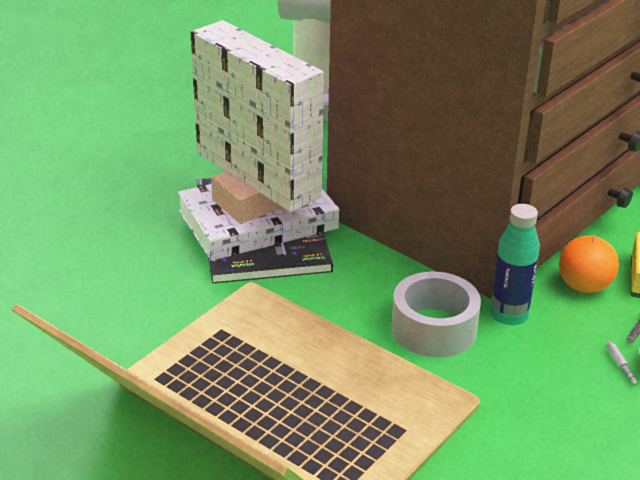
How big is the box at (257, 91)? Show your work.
Real size ≈ 19.1 cm
Opposite edges: (257, 37), (257, 190)
Size in pixels = 190 − 37 = 153 px
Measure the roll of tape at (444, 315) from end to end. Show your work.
Real size ≈ 9.7 cm
Opposite edges: (393, 309), (477, 319)
Size in pixels = √((477 − 393)² + (319 − 309)²) = 85 px
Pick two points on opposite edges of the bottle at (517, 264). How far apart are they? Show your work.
Real size ≈ 4.5 cm
Opposite edges: (497, 261), (536, 267)
Size in pixels = √((536 − 497)² + (267 − 261)²) = 39 px
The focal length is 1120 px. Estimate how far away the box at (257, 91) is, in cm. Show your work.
Distance = focal length × real size ÷ size in pixels = 1120 × 19.1 ÷ 153 = 139.8 cm
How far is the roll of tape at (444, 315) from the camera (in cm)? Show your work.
Distance = focal length × real size ÷ size in pixels = 1120 × 9.7 ÷ 85 = 127.8 cm
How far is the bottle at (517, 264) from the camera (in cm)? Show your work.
Distance = focal length × real size ÷ size in pixels = 1120 × 4.5 ÷ 39 = 129.2 cm
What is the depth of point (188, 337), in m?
1.299
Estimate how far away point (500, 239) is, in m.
1.305
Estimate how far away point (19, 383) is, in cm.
124.9
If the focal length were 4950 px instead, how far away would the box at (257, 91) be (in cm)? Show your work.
Distance = focal length × real size ÷ size in pixels = 4950 × 19.1 ÷ 153 = 617.9 cm
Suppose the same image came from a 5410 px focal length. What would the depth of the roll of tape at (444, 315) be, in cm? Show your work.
Distance = focal length × real size ÷ size in pixels = 5410 × 9.7 ÷ 85 = 617.4 cm
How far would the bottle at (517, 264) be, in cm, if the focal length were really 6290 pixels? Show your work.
Distance = focal length × real size ÷ size in pixels = 6290 × 4.5 ÷ 39 = 725.8 cm
